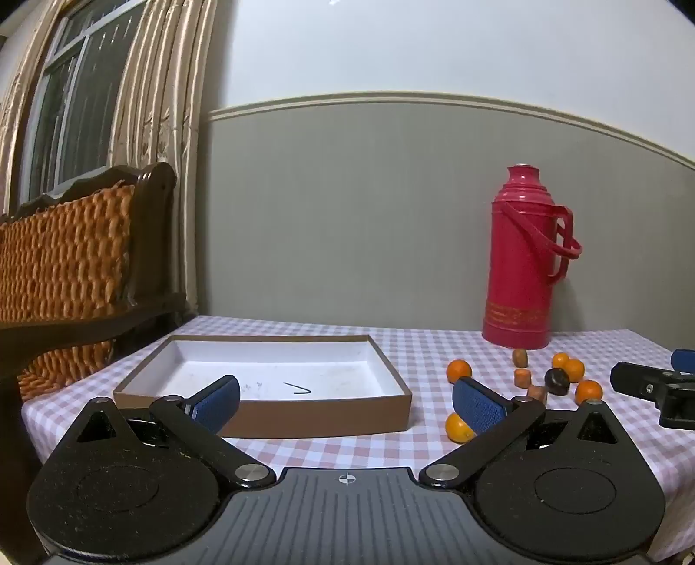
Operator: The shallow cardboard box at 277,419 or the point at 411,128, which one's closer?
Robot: The shallow cardboard box at 277,419.
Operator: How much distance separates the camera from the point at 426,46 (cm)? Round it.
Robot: Around 65 centimetres.
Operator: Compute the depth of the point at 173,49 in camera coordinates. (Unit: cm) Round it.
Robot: Around 64 centimetres.
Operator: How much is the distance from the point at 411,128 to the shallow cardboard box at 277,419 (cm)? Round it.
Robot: Around 68 centimetres.
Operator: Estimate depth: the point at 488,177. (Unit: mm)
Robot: Around 676 millimetres.
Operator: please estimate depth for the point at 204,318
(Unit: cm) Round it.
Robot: Around 76 centimetres.
